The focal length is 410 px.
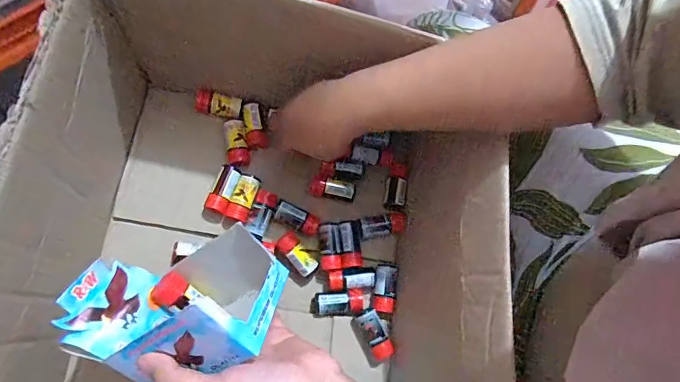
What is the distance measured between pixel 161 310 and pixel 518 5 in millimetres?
1012

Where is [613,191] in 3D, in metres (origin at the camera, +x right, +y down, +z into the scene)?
(0.236, 0.000, 0.355)

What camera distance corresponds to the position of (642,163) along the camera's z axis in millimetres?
364

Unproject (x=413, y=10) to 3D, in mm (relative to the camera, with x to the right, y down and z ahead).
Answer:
(145, -358, 813)

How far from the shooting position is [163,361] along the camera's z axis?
26.2 cm

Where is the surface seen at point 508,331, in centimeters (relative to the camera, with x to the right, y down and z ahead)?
(12.1, 10.1, 29.6)

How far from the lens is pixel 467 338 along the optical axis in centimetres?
32.4

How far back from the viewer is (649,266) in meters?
0.200

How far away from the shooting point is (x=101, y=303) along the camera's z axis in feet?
0.977

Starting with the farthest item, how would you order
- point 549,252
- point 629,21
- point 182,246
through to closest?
point 182,246 → point 549,252 → point 629,21

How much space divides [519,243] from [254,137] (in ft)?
0.994

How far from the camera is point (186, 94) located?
466mm

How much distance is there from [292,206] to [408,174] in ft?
0.464

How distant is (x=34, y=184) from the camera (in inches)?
11.05

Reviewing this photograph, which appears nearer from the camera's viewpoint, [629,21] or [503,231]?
[629,21]

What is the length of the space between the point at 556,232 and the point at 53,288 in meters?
0.426

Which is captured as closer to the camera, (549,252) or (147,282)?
(147,282)

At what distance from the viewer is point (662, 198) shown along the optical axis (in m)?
0.219

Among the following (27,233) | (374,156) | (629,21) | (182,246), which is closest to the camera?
(629,21)

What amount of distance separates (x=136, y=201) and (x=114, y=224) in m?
0.033

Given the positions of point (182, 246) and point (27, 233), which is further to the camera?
point (182, 246)

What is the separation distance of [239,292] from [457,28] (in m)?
0.372

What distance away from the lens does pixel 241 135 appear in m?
0.468
